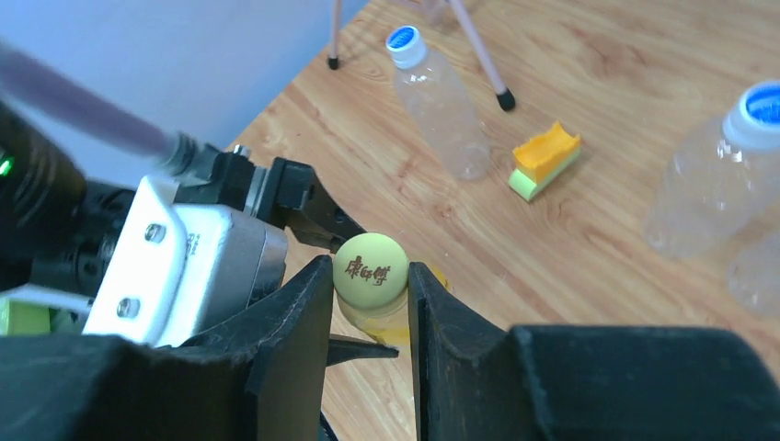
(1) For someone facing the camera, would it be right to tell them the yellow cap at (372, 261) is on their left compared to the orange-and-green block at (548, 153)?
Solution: no
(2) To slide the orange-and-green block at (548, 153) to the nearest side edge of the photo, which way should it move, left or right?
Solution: right
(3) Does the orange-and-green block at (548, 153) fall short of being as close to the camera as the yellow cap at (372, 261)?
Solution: yes
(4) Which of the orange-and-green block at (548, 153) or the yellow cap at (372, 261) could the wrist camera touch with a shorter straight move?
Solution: the yellow cap
